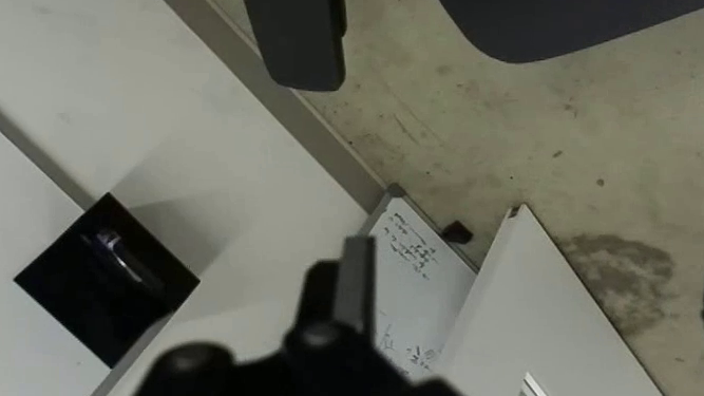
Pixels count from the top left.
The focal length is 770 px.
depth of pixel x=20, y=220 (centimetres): 122
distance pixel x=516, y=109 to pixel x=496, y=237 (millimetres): 309
